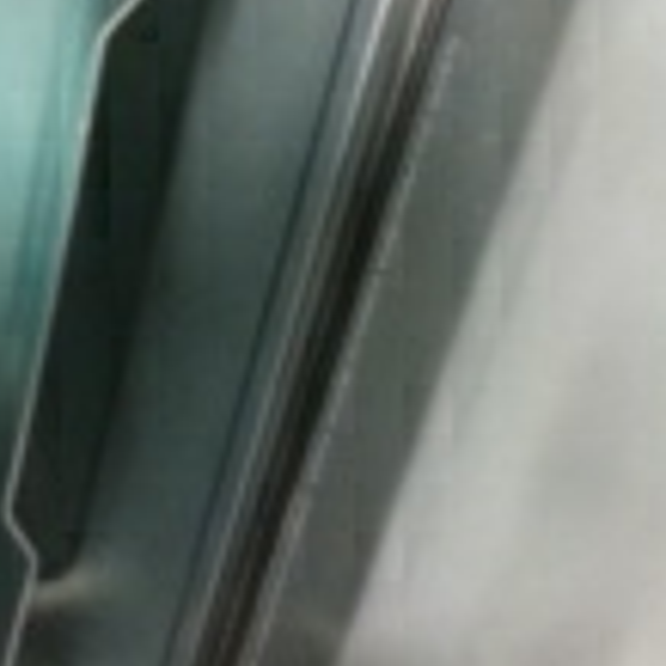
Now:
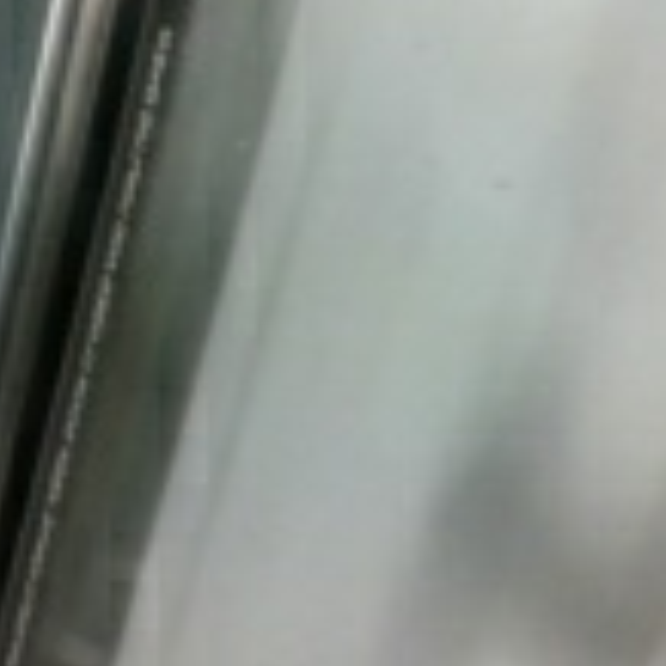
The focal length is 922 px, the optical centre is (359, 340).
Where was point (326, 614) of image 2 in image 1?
[596, 599]
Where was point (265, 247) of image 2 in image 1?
[547, 249]
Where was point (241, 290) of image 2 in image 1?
[518, 290]
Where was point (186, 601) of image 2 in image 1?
[448, 581]
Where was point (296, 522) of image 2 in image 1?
[567, 512]
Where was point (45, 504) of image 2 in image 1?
[306, 485]
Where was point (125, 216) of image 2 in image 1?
[399, 218]
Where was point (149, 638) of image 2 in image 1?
[409, 613]
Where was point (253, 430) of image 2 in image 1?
[525, 424]
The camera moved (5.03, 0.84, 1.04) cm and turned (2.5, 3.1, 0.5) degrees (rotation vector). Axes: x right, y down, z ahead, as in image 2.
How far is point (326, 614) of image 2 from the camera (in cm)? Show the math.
Same point in image 1: (596, 599)
Lens distortion: small
Without the rotation = (596, 599) rotated by (-2.5, -3.1, -0.5) degrees = (549, 638)
Disparity in x = 549 - 326 = 223 px
Pixels from centre = 549 - 359 = 190 px
Depth = (focal length * move right - pixels from centre * move ahead) / disparity = (922 * 5.03 - 190 * 1.04) / 223 = (4637.66 - 197.6) / 223 = 4440.06 / 223 = 19.9 cm
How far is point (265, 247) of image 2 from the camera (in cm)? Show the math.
Same point in image 1: (547, 249)
Lens distortion: small
Without the rotation = (547, 249) rotated by (-2.5, -3.1, -0.5) degrees = (494, 289)
Disparity in x = 494 - 265 = 229 px
Pixels from centre = 494 - 359 = 135 px
Depth = (focal length * move right - pixels from centre * move ahead) / disparity = (922 * 5.03 - 135 * 1.04) / 229 = (4637.66 - 140.4) / 229 = 4497.26 / 229 = 19.6 cm
